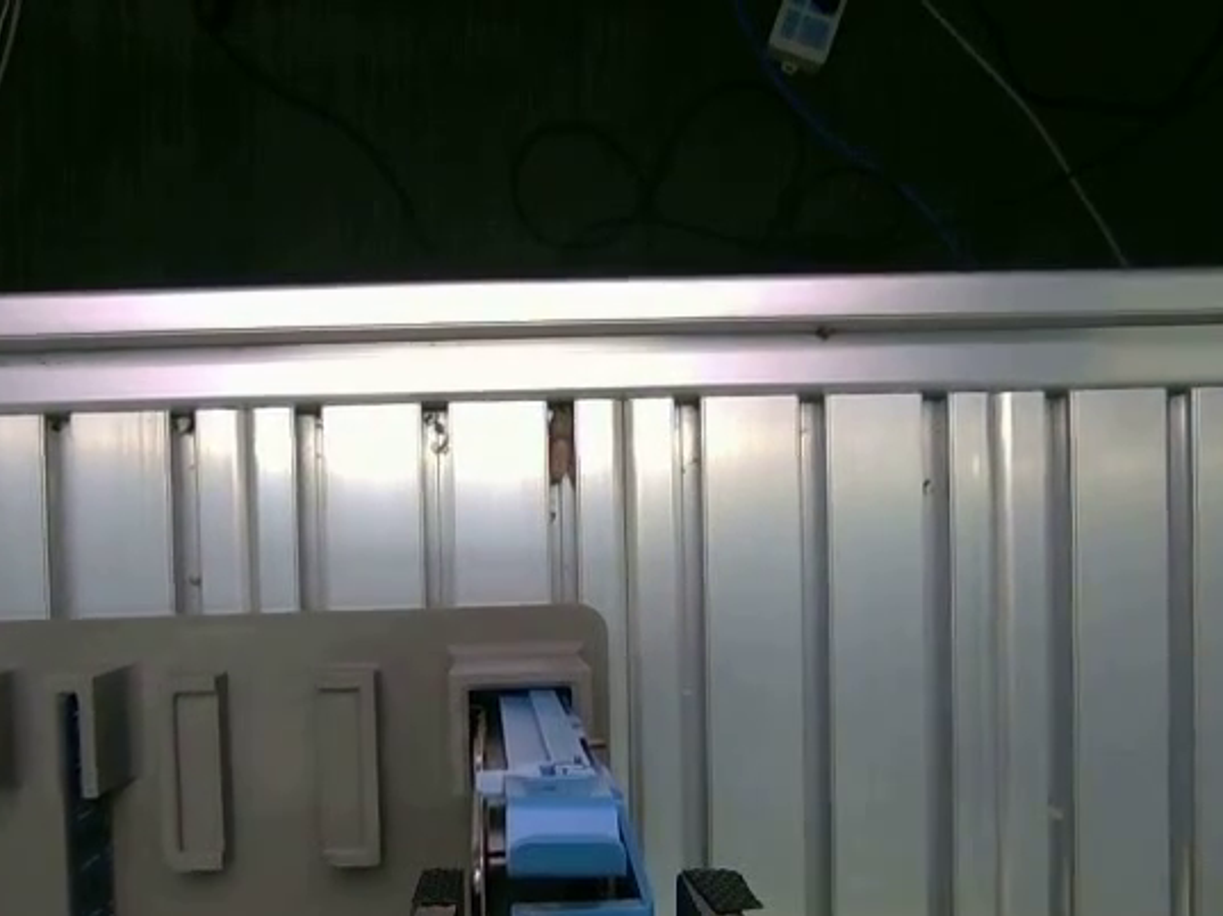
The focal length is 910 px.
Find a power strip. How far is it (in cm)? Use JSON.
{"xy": [805, 39], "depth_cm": 110.4}
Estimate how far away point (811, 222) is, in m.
1.116
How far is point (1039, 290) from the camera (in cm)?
28.5
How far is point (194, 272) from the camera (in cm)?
111.3
